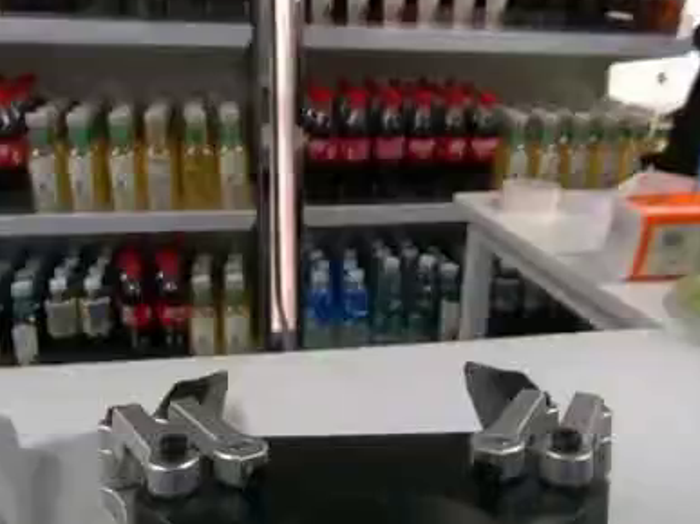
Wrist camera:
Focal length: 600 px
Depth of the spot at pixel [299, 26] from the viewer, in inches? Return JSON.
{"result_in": 40.7}
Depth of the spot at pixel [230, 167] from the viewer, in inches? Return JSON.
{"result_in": 47.3}
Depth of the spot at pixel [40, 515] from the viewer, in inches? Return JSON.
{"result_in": 13.2}
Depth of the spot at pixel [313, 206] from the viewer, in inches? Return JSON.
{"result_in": 48.6}
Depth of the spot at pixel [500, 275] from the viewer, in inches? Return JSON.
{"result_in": 55.5}
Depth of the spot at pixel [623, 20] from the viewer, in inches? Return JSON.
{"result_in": 52.6}
